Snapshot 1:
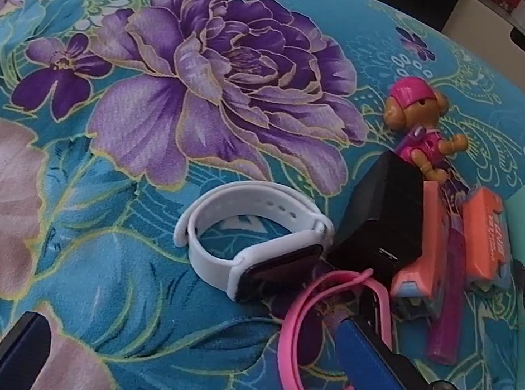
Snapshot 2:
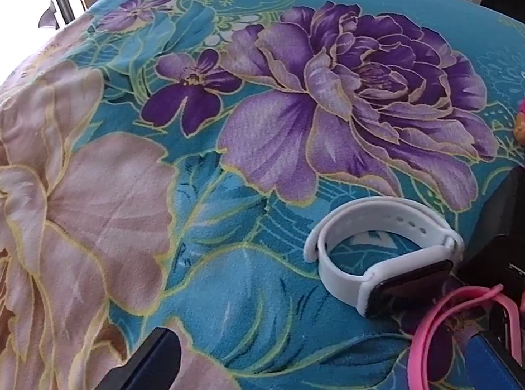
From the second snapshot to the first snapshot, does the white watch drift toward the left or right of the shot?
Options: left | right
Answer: left
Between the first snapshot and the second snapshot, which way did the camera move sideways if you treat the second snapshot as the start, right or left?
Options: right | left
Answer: right
